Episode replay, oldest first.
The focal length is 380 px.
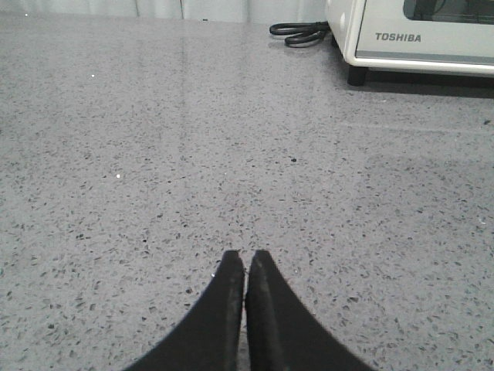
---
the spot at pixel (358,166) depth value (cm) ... 26.0
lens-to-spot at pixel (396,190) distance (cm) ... 23.9
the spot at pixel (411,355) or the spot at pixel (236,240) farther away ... spot at pixel (236,240)
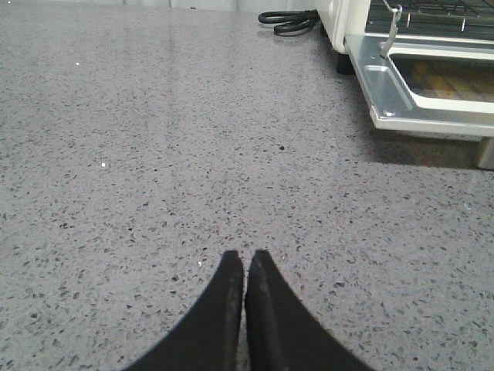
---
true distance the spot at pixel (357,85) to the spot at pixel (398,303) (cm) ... 24.7
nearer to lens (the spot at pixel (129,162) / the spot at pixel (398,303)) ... spot at pixel (398,303)
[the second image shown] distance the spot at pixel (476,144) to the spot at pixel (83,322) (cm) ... 27.1
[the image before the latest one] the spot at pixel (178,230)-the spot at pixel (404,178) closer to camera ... spot at pixel (178,230)
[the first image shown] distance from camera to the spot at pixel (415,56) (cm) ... 34.2
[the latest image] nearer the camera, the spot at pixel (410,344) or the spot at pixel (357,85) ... spot at pixel (410,344)
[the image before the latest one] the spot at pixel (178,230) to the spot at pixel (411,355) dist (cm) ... 12.1
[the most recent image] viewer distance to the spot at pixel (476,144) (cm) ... 27.5
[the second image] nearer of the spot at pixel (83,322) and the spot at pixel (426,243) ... spot at pixel (83,322)
